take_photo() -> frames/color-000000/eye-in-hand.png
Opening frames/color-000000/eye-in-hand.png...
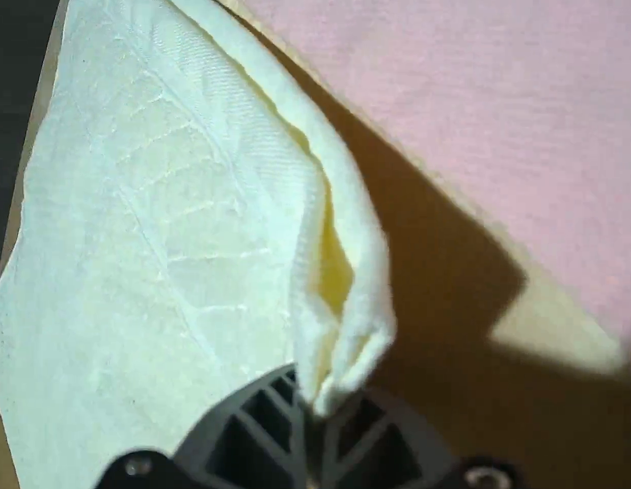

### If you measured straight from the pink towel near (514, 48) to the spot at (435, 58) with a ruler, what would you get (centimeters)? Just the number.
2

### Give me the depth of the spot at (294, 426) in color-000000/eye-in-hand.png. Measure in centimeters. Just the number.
9

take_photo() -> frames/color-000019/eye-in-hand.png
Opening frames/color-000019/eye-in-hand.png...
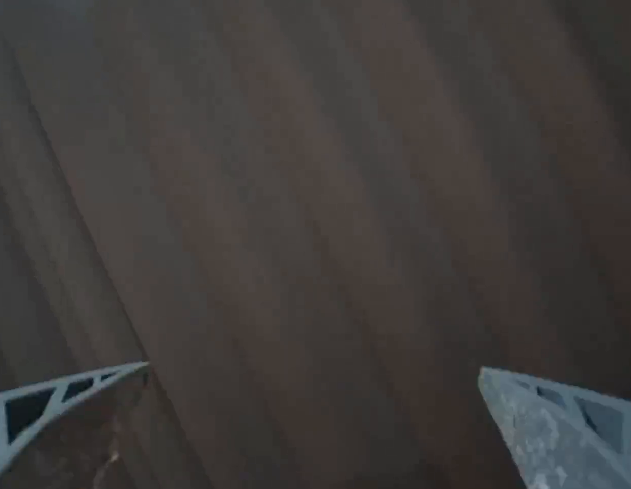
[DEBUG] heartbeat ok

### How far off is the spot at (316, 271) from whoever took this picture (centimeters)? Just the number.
96

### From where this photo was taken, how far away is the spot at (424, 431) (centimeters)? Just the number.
95

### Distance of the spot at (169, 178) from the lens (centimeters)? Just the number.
100

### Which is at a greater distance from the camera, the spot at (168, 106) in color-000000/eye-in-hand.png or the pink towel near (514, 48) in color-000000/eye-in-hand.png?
spot at (168, 106) in color-000000/eye-in-hand.png

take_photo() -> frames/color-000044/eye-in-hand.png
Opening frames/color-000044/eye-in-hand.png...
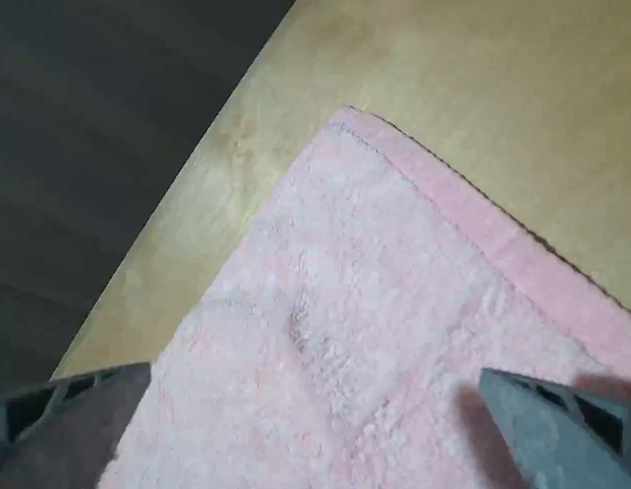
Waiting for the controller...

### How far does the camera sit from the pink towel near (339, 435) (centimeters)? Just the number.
20

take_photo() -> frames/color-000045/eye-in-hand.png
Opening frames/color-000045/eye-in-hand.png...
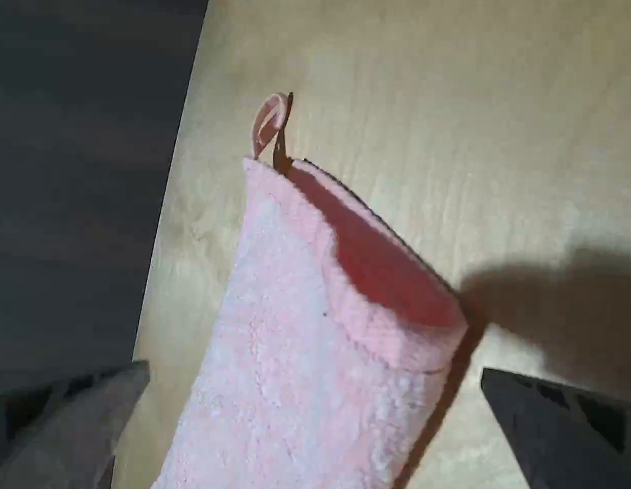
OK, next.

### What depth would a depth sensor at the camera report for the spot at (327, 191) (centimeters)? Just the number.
24

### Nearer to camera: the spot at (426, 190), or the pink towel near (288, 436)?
spot at (426, 190)

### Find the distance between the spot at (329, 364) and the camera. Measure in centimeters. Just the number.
22

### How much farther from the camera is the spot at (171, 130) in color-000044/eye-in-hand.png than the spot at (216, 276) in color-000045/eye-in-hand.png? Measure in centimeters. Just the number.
69

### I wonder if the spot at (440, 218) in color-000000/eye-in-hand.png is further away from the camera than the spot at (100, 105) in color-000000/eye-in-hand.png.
nope

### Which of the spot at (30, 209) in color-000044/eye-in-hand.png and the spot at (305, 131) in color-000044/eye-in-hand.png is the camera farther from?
spot at (30, 209) in color-000044/eye-in-hand.png

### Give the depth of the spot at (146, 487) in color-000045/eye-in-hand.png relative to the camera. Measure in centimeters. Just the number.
46

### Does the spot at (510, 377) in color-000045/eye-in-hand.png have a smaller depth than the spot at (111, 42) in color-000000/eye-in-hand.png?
yep

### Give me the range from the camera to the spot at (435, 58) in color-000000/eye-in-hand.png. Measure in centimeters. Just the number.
10

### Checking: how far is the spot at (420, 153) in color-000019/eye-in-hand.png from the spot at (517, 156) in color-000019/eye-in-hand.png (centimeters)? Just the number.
17

